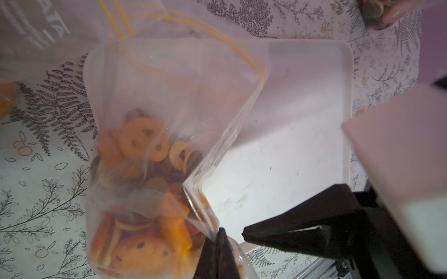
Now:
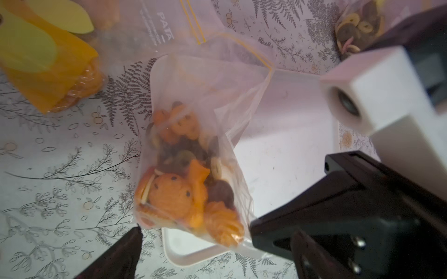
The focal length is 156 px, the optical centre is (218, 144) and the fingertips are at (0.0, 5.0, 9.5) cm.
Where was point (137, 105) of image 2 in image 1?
[77, 121]
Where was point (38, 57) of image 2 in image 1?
out of view
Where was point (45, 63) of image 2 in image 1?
out of view
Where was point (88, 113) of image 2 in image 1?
[7, 144]
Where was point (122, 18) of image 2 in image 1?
out of view
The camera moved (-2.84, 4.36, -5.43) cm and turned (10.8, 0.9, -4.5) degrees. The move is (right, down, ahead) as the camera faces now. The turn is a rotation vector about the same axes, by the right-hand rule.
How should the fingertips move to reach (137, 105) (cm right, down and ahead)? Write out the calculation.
Match in image 1: (77, 121)
Lens distortion: small
With the camera's turn undone = (77, 121) rotated by (-10.8, -0.9, 4.5) degrees = (76, 139)
Shift in x = 76 - 137 = -61 px
Pixels from centre = 76 - 218 = -142 px
Depth = (focal length * move right - pixels from centre * move ahead) / shift = (156 * (-2.84) - (-142) * (-5.43)) / (-61) = (-443.04 - 771.06) / (-61) = -1214.1 / (-61) = 19.9 cm
Right of the camera ~ -10.4 cm
Down from the camera ~ -4.7 cm
From the fingertips = (right, down, depth) - fingertips = (-10.4, -4.7, 19.9) - (0.0, 5.0, 9.5) = (-10.4, -9.7, 10.4) cm
Between the fingers? no
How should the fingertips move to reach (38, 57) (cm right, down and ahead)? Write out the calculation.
Match in image 1: out of view, so can't triangulate
Depth ~ 13.2 cm
Right of the camera ~ -15.2 cm
Down from the camera ~ -7.0 cm
From the fingertips = (right, down, depth) - fingertips = (-15.2, -7.0, 13.2) - (0.0, 5.0, 9.5) = (-15.2, -12.0, 3.7) cm
Between the fingers? no
